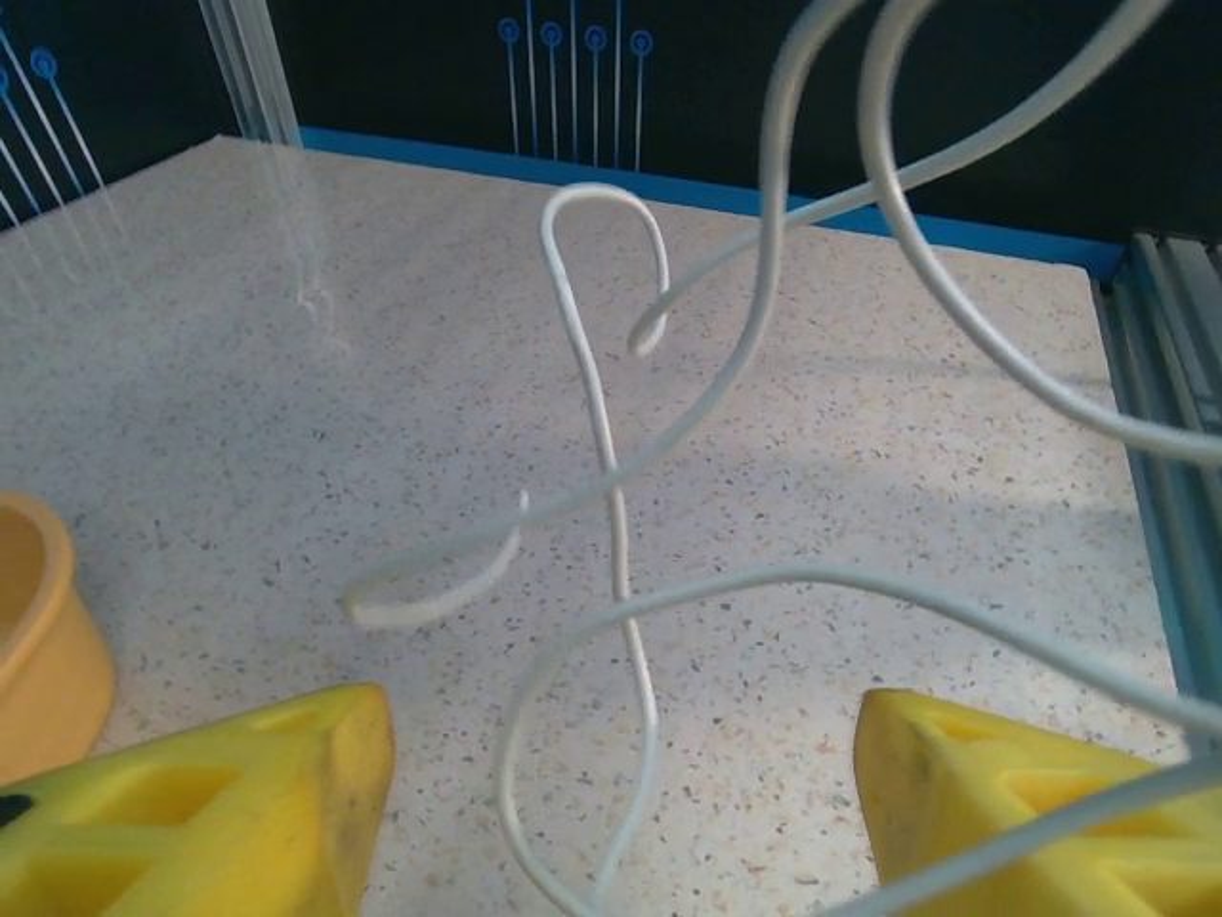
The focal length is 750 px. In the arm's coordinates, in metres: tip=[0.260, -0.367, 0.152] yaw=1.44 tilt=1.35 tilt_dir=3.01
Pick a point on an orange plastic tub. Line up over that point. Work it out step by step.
Orange plastic tub: pixel (58, 667)
Where the gripper would land: below the picture
Offset right in the picture ~ -0.156 m
Offset up in the picture ~ 0.068 m
Picture right, in the arm's axes = (cos(yaw), sin(yaw)) = (cos(1.44), sin(1.44)) = (0.130, 0.991)
Picture up, in the arm's axes = (-sin(yaw), cos(yaw)) = (-0.991, 0.130)
Move = offset right * picture right + offset up * picture up = -0.156 * (0.130, 0.991) + 0.068 * (-0.991, 0.130) = (-0.088, -0.146) m
Goal = tip + move = (0.260, -0.367) + (-0.088, -0.146) = (0.172, -0.513) m
Length of the move = sqrt((-0.088)**2 + (-0.146)**2) = 0.170 m
Already lined up (within 0.02 m)? 0.170 >= 0.02, so no
